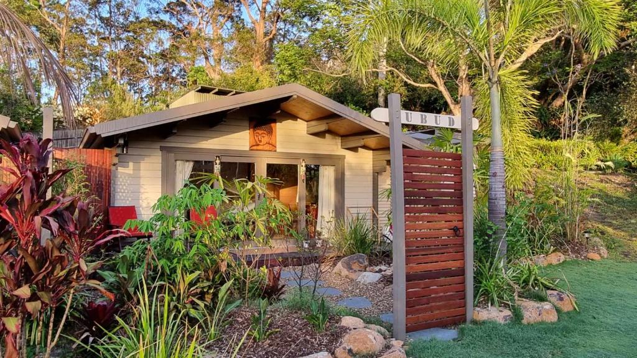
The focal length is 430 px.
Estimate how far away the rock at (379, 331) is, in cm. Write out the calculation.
Endpoints: (366, 324), (390, 337)
Real span ≈ 23.4 cm
Apparent span = √((390 − 366)² + (337 − 324)²) = 27 px
Depth = focal length × real span / apparent span = 430 × 23.4 / 27 = 372.7 cm
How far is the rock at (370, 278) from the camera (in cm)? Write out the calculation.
Endpoints: (357, 276), (380, 279)
Real span ≈ 30.7 cm
Apparent span = √((380 − 357)² + (279 − 276)²) = 23 px
Depth = focal length × real span / apparent span = 430 × 30.7 / 23 = 574.0 cm
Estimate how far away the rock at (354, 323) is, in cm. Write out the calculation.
Endpoints: (340, 320), (365, 325)
Real span ≈ 21.9 cm
Apparent span = √((365 − 340)² + (325 − 320)²) = 25 px
Depth = focal length × real span / apparent span = 430 × 21.9 / 25 = 376.7 cm
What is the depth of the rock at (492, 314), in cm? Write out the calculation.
Endpoints: (473, 313), (513, 316)
Real span ≈ 39.8 cm
Apparent span = √((513 − 473)² + (316 − 313)²) = 40 px
Depth = focal length × real span / apparent span = 430 × 39.8 / 40 = 427.9 cm
